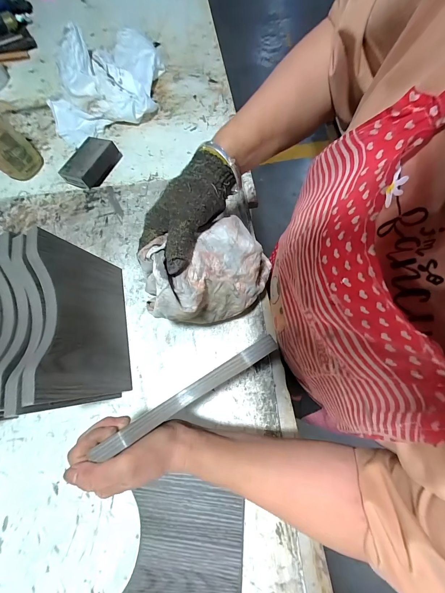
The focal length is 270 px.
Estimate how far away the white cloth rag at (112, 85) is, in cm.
55.7
